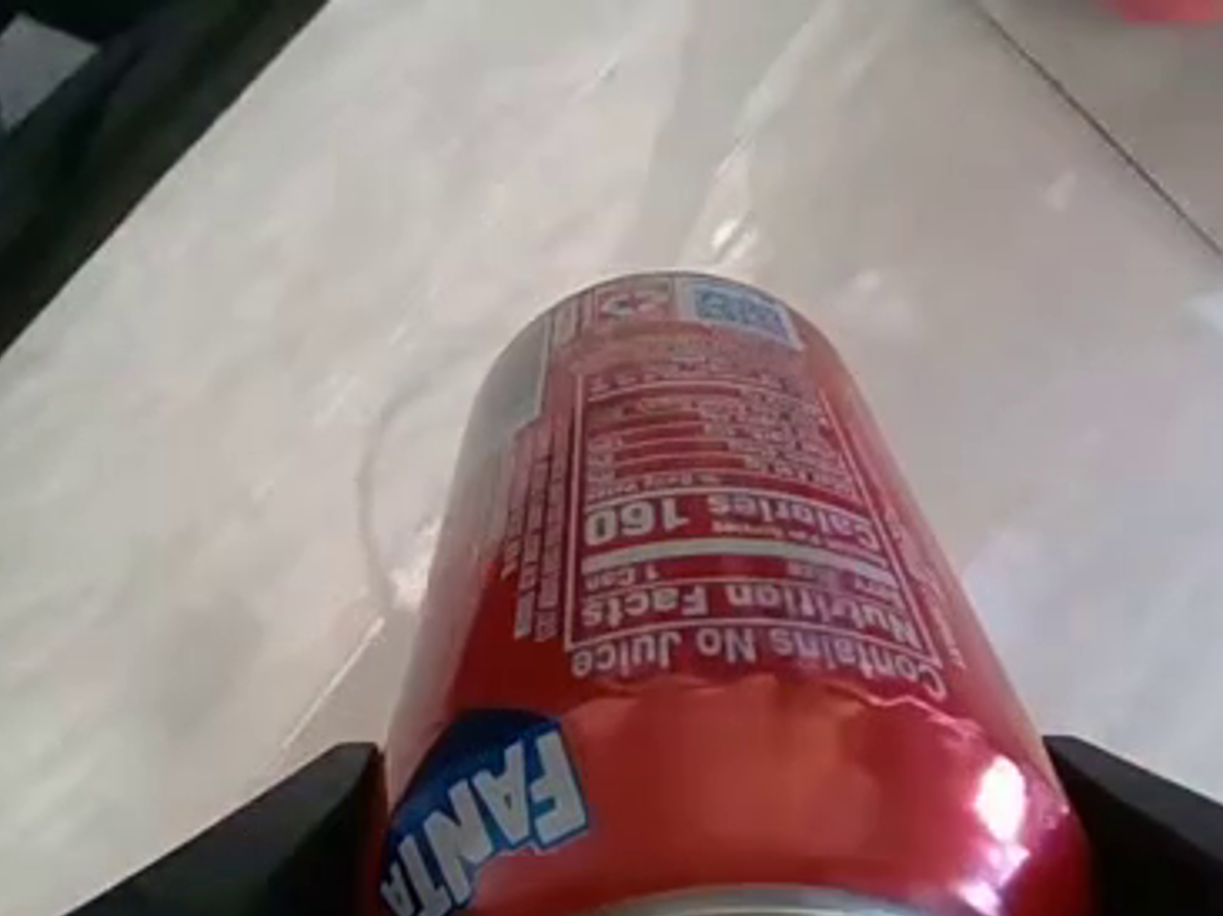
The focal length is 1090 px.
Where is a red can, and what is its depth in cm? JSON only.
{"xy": [726, 804], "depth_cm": 6.9}
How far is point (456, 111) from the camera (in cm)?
22.7
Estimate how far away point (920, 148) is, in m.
0.239
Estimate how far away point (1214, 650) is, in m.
0.230
